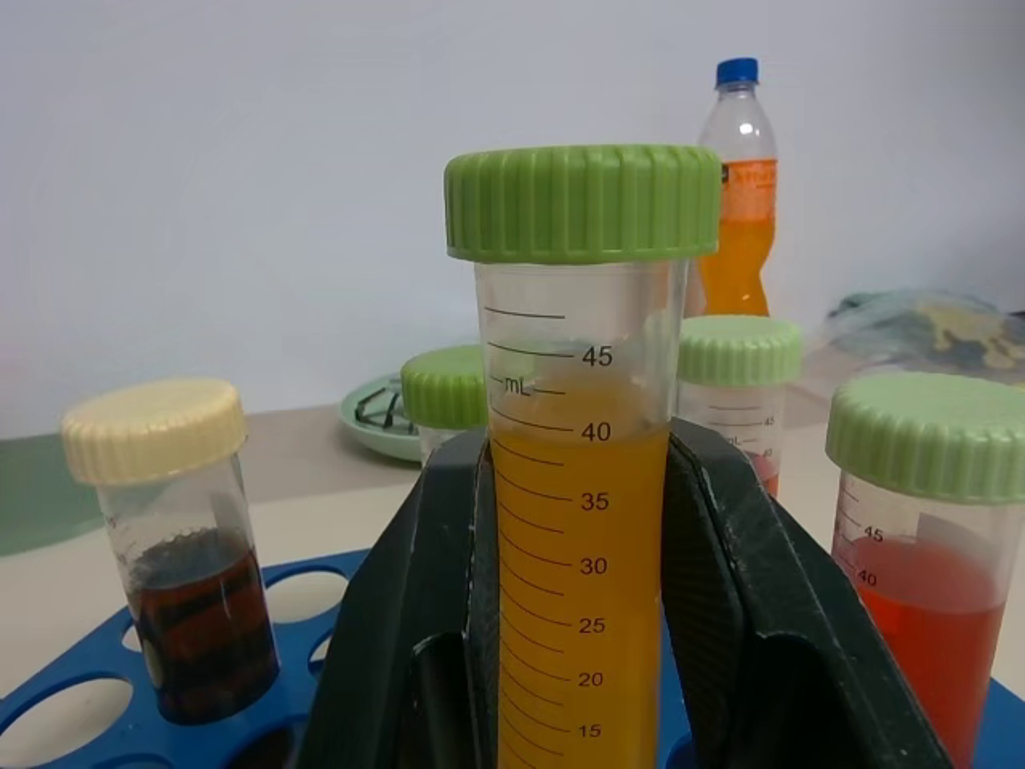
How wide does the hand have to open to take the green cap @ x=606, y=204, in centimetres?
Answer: ~1.3 cm.
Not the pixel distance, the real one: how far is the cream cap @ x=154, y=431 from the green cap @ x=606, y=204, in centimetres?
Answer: ~10.5 cm.
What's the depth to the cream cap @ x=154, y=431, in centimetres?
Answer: ~12.8 cm.
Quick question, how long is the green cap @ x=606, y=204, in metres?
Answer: ~0.033 m.
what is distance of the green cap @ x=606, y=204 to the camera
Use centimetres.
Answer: ~6.9 cm.
